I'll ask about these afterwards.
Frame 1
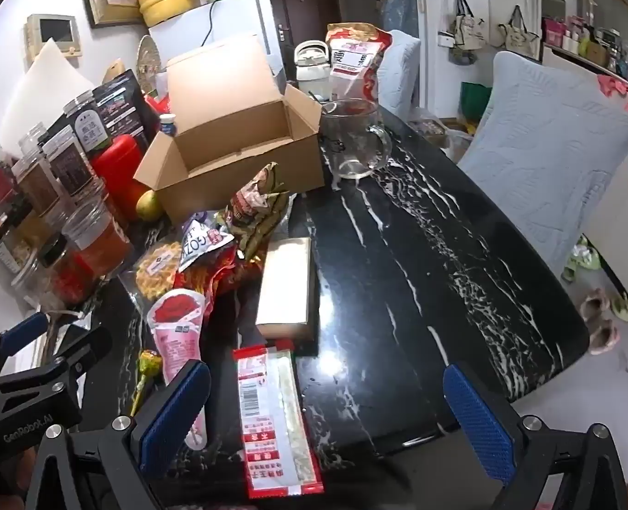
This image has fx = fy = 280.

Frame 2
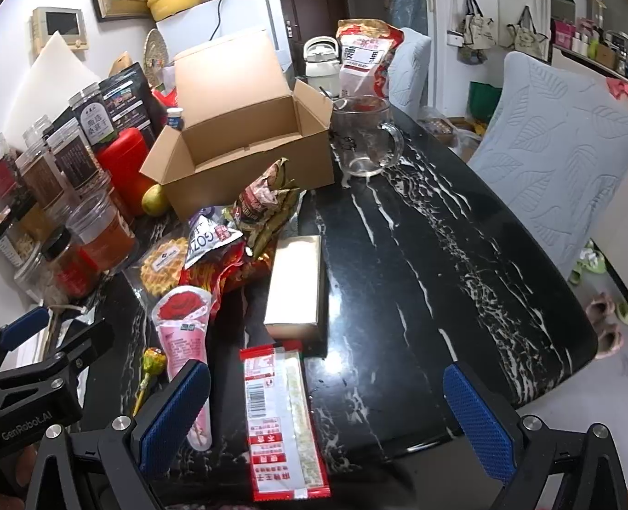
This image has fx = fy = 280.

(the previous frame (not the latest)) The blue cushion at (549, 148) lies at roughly 45.5 cm from the camera.
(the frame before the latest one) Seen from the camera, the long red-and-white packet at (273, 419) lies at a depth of 19.7 cm.
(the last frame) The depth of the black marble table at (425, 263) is 28.7 cm.
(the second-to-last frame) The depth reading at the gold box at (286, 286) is 25.2 cm.
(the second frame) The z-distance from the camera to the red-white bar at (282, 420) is 19.3 cm.
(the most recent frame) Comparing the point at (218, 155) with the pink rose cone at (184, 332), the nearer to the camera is the pink rose cone at (184, 332).
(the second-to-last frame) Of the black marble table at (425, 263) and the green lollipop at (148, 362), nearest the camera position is the green lollipop.
